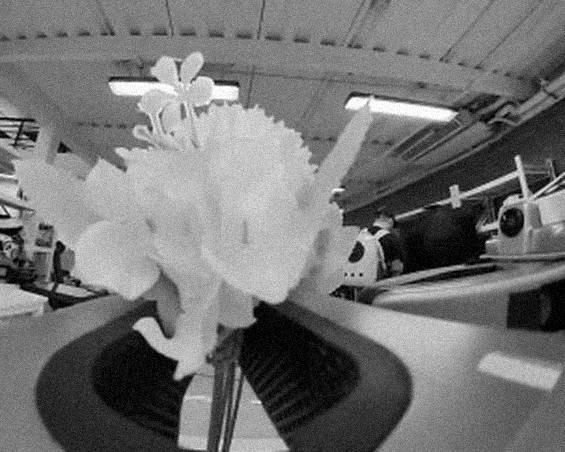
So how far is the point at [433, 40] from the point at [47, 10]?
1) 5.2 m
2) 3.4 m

2

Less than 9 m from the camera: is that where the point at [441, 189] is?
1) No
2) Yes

2

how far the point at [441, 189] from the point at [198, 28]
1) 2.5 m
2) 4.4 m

2

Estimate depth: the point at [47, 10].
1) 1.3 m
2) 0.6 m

1

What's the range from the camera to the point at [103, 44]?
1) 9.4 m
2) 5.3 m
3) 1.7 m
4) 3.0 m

3

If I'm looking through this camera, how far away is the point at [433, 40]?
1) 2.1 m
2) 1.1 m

1

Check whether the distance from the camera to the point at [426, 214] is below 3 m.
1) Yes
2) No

2

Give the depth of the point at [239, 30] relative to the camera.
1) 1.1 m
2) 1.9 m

2

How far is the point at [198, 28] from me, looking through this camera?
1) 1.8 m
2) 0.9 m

1

